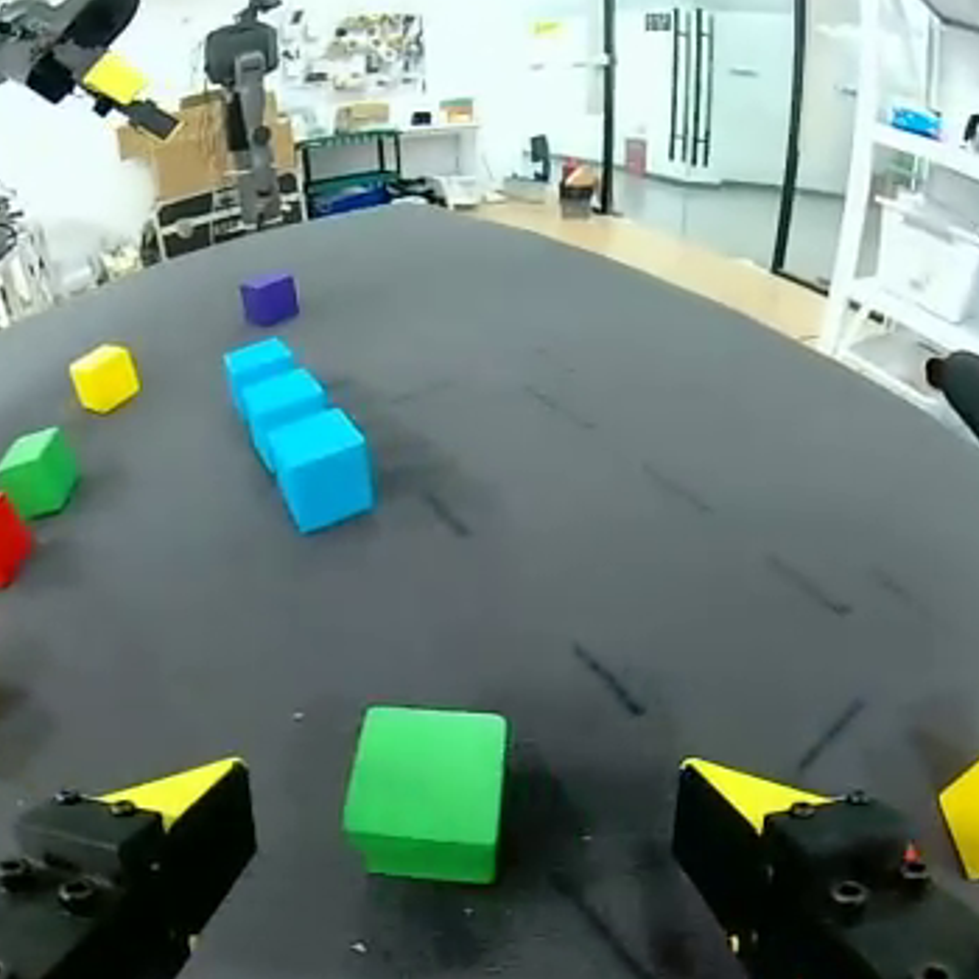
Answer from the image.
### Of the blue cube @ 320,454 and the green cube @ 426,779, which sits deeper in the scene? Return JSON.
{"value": "blue cube"}

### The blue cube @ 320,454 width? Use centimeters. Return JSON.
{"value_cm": 3.3}

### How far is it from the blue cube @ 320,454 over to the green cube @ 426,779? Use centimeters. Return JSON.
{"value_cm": 12.3}

